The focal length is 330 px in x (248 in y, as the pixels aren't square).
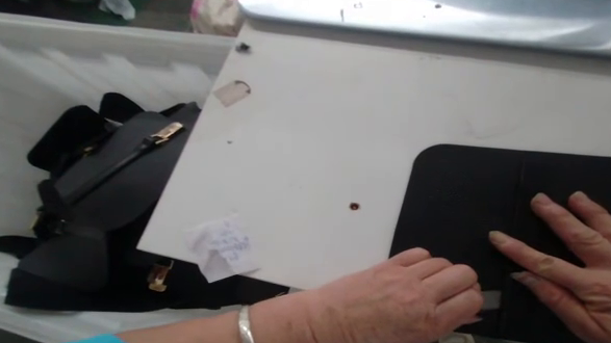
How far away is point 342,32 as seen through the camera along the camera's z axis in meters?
0.359

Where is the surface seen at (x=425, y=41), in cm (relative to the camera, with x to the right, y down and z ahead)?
(11.0, -14.9, 32.9)

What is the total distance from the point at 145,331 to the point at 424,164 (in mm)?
252

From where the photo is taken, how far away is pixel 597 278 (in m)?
0.175

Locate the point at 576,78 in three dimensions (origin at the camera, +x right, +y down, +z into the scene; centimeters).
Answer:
(22.4, -10.0, 27.8)

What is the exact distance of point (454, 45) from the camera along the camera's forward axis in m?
0.321

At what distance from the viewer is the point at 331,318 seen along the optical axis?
7.50 inches

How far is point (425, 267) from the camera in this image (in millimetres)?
201

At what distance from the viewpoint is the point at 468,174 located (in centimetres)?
26.9

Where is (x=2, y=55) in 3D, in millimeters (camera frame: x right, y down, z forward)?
(-461, -222, 654)

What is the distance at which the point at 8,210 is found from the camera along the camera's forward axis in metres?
0.688

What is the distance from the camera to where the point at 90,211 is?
444mm

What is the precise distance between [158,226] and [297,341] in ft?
0.624

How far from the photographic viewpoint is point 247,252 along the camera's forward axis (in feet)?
0.897
